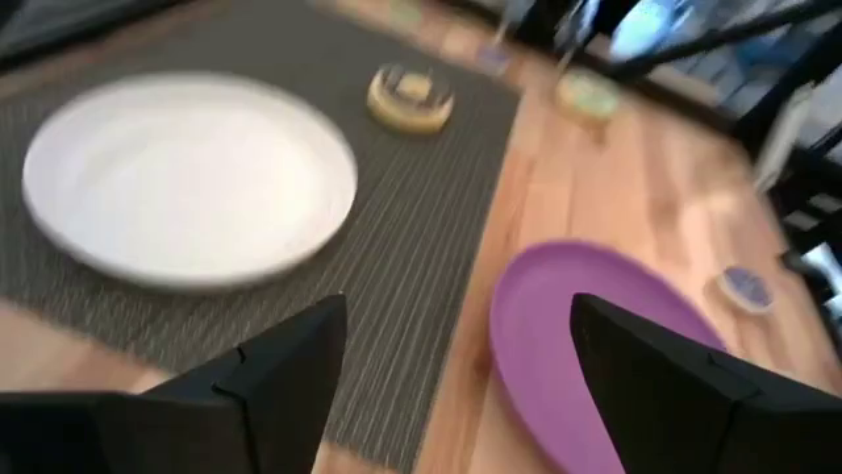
Operator: How far should the hand move laterally to line up with the white plate at pixel (191,170)? I need it in centimeters. A rough figure will do. Don't use digits.
Robot: left by seventeen centimetres
Operator: i need the depth for the white plate at pixel (191,170)
I need it in centimeters. A rough figure will do. Don't use digits.
Robot: thirty centimetres
